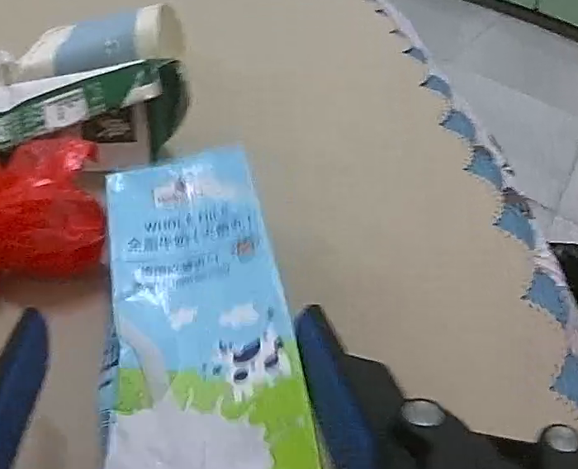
Q: Which is nearer to us in this shot, the spot at pixel [438, 453] or the spot at pixel [542, 376]?
A: spot at pixel [438, 453]
Q: Straight-line distance, the spot at pixel [518, 37] to the spot at pixel [140, 343] (cm)?
A: 197
Q: For this image, determine the depth of the spot at pixel [140, 343]. Answer in cm.
A: 10
Q: Depth comparison between the spot at pixel [51, 417] and the spot at pixel [174, 154]: which is farther?
A: spot at pixel [174, 154]
Q: How much more remote from the camera is the spot at pixel [518, 37] than the spot at pixel [51, 89] (cm)?
A: 149
